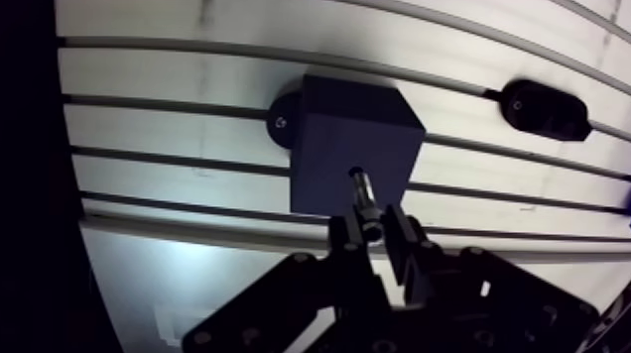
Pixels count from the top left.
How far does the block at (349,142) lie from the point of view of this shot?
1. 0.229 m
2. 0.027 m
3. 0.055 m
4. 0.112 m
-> 1
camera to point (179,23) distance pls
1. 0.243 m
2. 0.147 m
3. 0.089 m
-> 1
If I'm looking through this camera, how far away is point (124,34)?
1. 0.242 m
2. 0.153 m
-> 1
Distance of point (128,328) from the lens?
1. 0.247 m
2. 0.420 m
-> 2
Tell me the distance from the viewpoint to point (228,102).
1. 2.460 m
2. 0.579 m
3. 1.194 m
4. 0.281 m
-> 4
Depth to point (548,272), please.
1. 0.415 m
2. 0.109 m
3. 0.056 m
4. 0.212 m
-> 1
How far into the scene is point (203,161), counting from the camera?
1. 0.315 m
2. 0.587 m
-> 1
